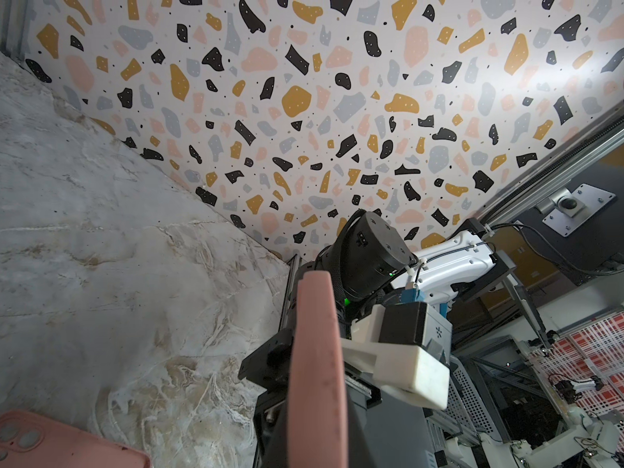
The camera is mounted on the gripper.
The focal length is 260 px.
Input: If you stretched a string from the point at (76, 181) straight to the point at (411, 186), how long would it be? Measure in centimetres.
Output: 69.2
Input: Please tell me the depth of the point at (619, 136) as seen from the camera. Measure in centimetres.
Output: 54.2
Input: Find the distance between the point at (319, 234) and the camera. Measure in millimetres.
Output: 751
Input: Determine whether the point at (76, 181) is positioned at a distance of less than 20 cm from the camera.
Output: No.
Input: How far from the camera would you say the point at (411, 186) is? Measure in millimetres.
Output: 679
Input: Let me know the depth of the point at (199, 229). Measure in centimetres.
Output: 57.4
